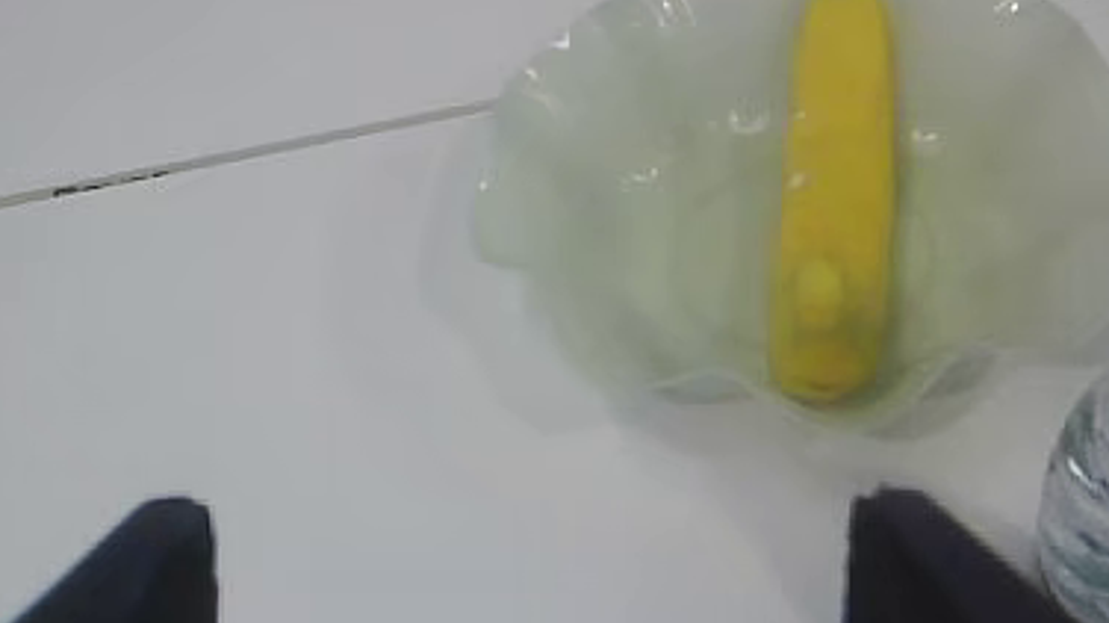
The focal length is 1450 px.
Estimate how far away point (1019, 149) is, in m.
0.498
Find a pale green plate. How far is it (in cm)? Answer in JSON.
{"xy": [632, 181], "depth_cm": 53.8}
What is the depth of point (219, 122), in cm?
62.5
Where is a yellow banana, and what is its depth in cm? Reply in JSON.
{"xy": [830, 305], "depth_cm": 39.0}
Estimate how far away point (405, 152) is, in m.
0.588
